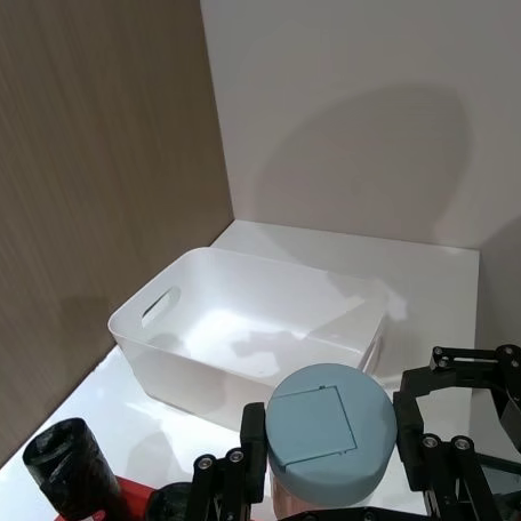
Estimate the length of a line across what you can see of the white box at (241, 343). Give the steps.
Actual span ≈ 22.0 cm
Edges: (225, 426), (259, 259)
Span in the image = √((259 - 225)² + (426 - 259)²) = 170 px
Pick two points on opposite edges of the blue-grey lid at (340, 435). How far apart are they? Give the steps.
Actual span ≈ 4.9 cm
Edges: (267, 435), (395, 435)
Span in the image = 395 - 267 = 128 px
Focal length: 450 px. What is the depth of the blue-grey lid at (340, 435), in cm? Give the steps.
Distance = focal length × actual span / span in the image = 450 × 4.9 / 128 = 17.2 cm
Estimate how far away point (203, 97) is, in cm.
77.3
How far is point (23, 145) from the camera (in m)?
0.47
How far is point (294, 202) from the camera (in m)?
0.88
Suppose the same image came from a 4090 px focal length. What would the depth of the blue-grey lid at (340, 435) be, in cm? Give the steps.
Distance = focal length × actual span / span in the image = 4090 × 4.9 / 128 = 156.6 cm
